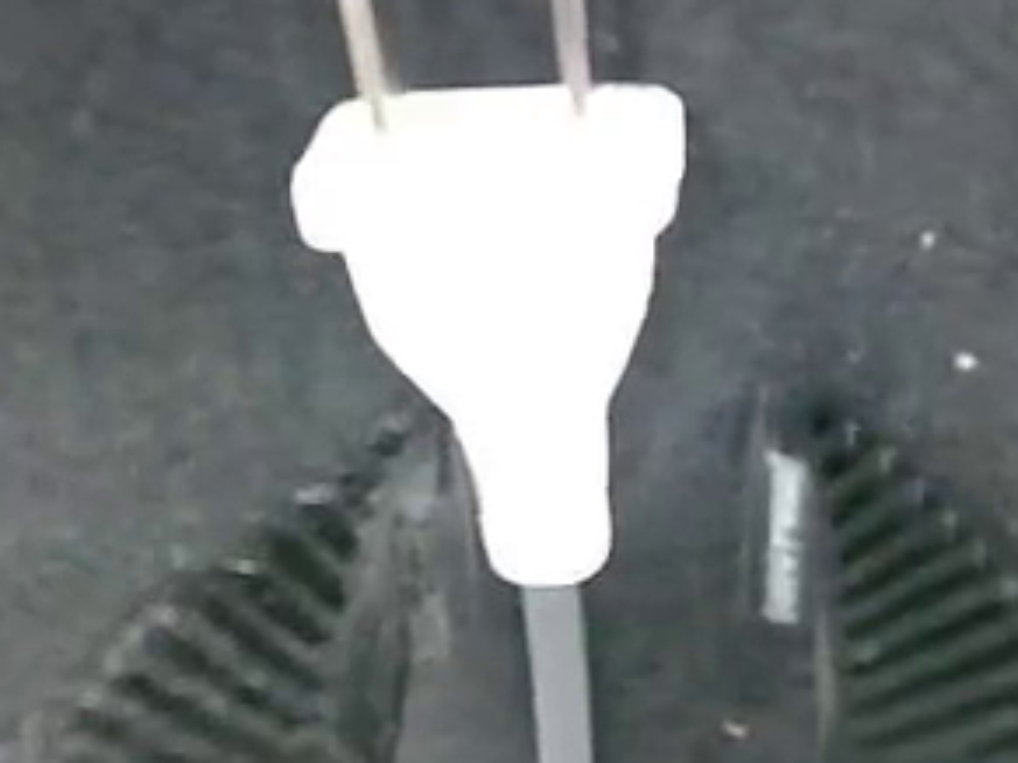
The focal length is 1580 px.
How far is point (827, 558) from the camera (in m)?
0.105
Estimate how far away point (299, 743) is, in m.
0.093
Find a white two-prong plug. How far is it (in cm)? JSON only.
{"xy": [495, 218], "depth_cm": 10.5}
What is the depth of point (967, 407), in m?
0.116
